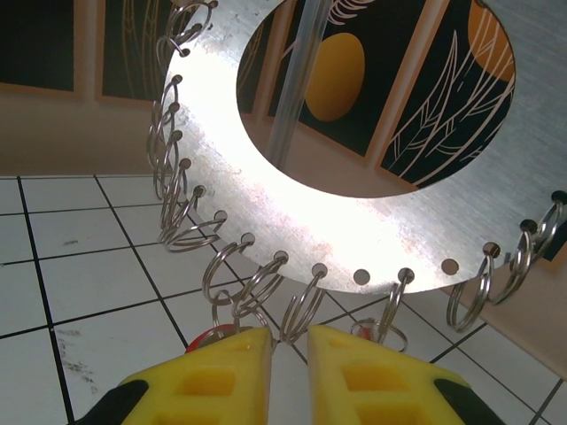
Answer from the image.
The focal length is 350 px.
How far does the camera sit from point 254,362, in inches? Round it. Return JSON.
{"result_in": 3}
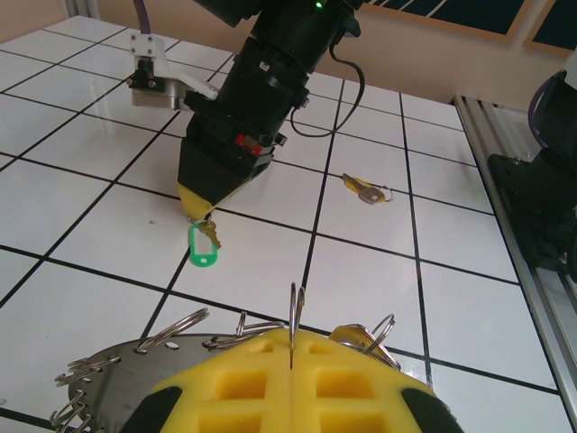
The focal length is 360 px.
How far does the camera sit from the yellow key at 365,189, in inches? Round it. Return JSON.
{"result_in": 16}
